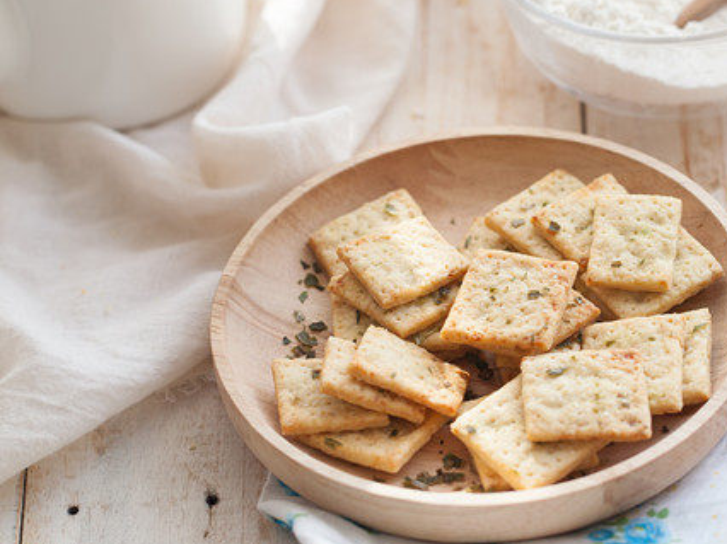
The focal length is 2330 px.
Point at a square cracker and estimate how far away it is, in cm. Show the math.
Location: (514, 442)
Endpoints: (463, 411), (569, 473)
Apparent span = sqrt((569 - 463)^2 + (473 - 411)^2) = 123 px
Physical span: about 4.4 cm
Distance = focal length * physical span / apparent span = 2330 * 4.4 / 123 = 83.3 cm
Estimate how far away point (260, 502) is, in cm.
85.1
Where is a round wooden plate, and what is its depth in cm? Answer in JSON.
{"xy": [453, 210], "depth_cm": 95.7}
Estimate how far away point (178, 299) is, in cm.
91.8
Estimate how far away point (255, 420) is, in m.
0.849
